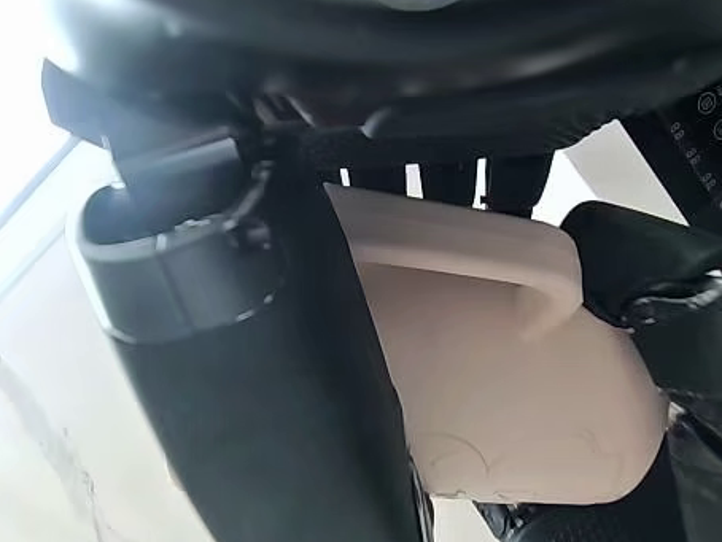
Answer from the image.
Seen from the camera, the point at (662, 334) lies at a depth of 0.086 m.
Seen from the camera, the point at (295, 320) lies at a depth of 0.060 m.
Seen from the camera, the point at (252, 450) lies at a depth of 0.066 m.
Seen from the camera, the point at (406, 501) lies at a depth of 0.076 m.
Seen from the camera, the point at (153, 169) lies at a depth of 0.056 m.
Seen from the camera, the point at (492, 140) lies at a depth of 0.068 m.
